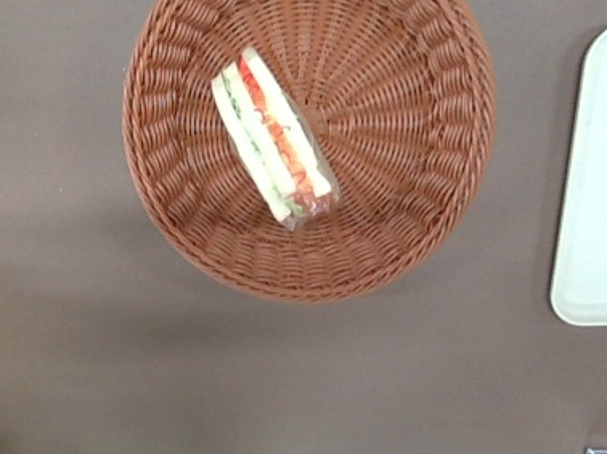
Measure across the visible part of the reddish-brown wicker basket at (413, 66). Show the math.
Physical span ≈ 28.9 cm
Opposite edges: (122, 110), (493, 110)
Span in the image = 493 - 122 = 371 px
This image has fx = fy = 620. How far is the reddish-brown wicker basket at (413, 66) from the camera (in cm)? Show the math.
Distance = focal length · physical span / span in the image = 620 · 28.9 / 371 = 48.3 cm
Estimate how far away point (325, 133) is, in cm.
53.4
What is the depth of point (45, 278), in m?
0.61
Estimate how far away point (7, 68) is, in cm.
54.1
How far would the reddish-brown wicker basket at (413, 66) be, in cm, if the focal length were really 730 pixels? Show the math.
Distance = focal length · physical span / span in the image = 730 · 28.9 / 371 = 56.9 cm
